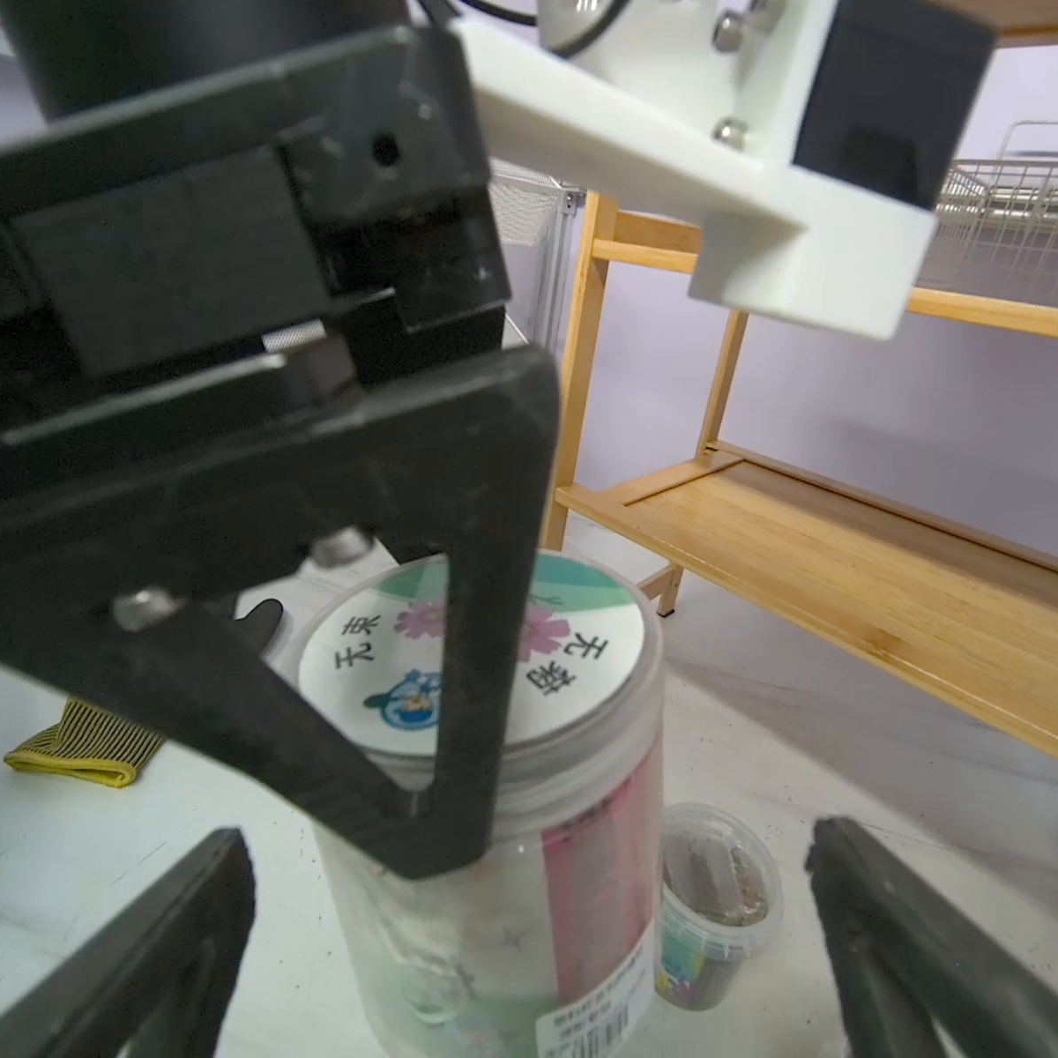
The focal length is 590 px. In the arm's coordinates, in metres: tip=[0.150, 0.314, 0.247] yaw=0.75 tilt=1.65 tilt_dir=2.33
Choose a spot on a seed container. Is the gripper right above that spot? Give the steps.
Seed container: pixel (517, 935)
Going straight down, the gripper lands at: (510, 994)
Gap right in the image ≈ 0.001 m
Gap up in the image ≈ 0.005 m
Image right, in the arm's axes = (cos(yaw), sin(yaw)) = (cos(0.75), sin(0.75)) = (0.732, 0.682)
Image up, in the arm's axes = (-sin(yaw), cos(yaw)) = (-0.682, 0.732)
Move = gap right × image right + gap up × image up = 0.001 × (0.732, 0.682) + 0.005 × (-0.682, 0.732) = (-0.003, 0.004) m
Goal = tip + move = (0.150, 0.314) + (-0.003, 0.004) = (0.147, 0.318) m
Distance to move = √((-0.003)² + 0.004²) = 0.005 m
Lined up (within 0.02 m)? 0.005 < 0.02, so yes
